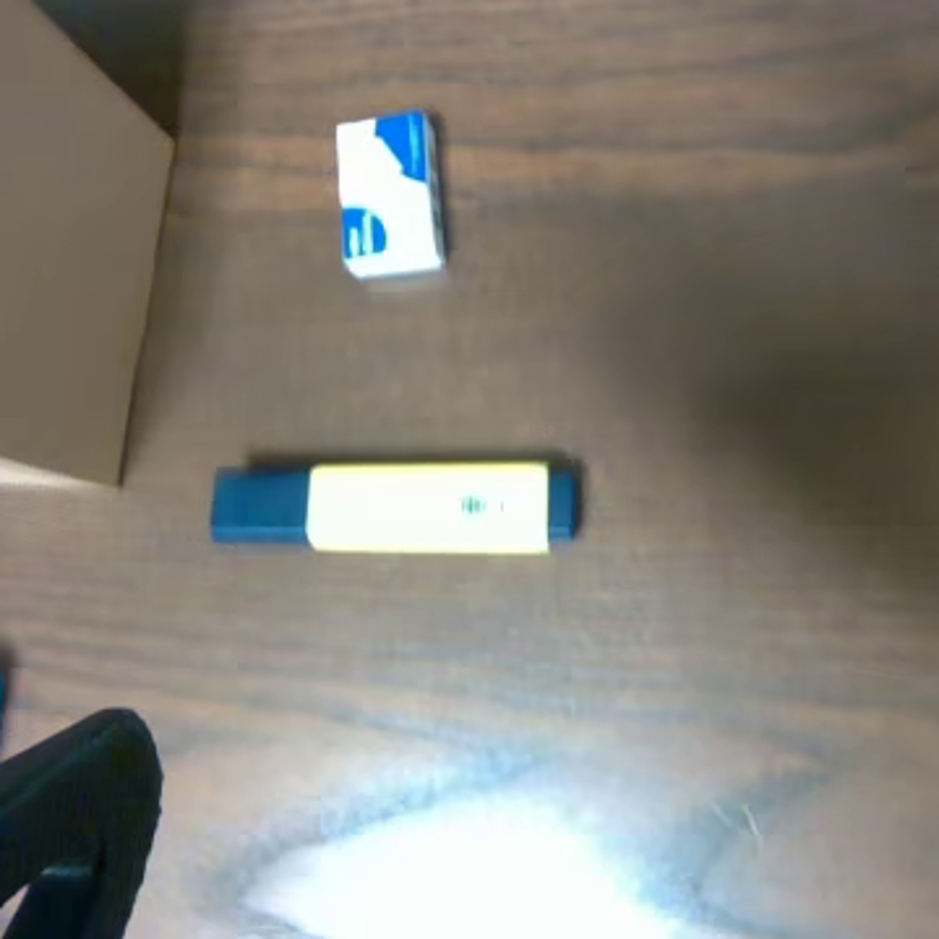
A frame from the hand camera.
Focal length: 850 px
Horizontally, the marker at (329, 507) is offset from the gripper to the left.
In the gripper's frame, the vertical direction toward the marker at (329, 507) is down.
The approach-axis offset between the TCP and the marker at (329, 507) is 0.161m.
